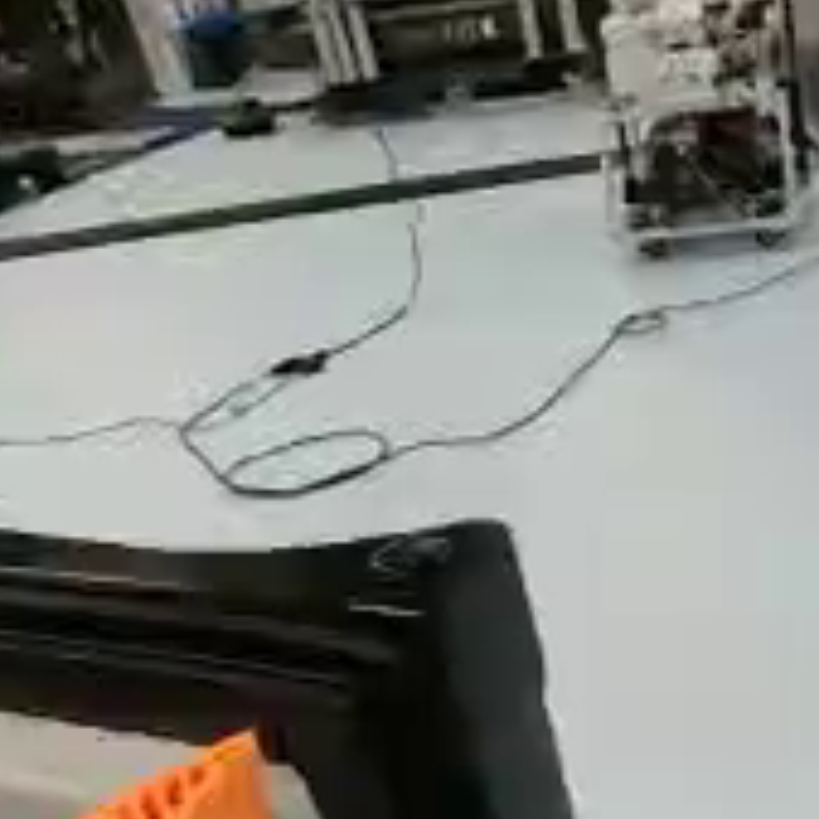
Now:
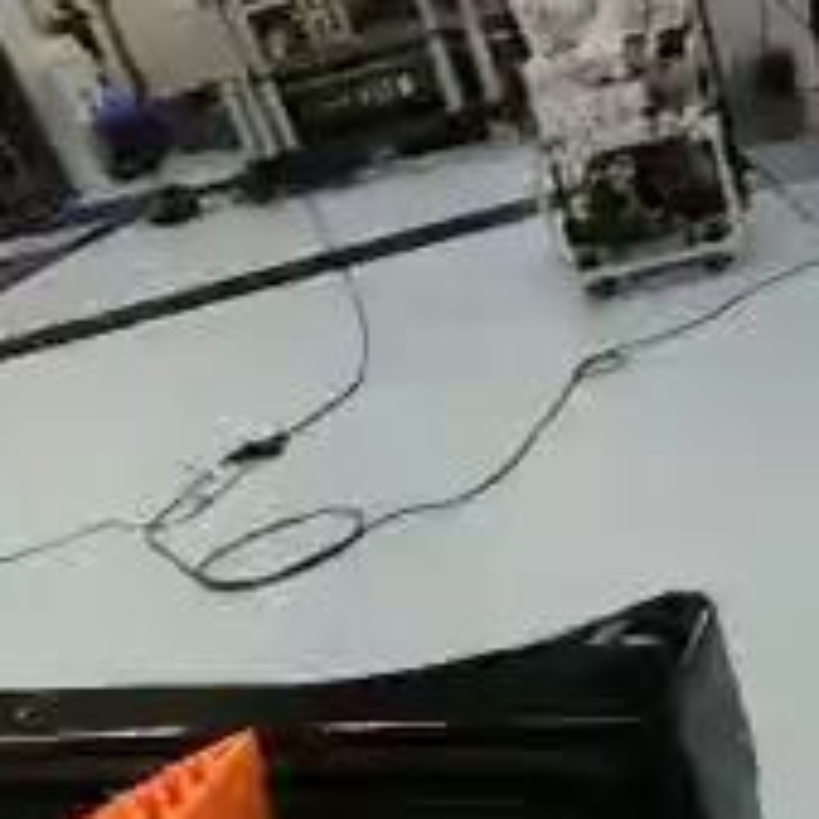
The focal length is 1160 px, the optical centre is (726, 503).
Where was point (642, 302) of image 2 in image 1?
[690, 267]
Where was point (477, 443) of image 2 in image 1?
[509, 386]
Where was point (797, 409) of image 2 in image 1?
out of view
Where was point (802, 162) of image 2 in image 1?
out of view
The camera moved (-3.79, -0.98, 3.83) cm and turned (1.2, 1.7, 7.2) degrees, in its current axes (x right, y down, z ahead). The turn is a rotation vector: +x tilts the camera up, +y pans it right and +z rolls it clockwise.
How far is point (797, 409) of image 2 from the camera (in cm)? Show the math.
In image 1: out of view, so can't triangulate
Depth: about 225.5 cm
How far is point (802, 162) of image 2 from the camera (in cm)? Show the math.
In image 1: out of view, so can't triangulate
Depth: about 374.7 cm
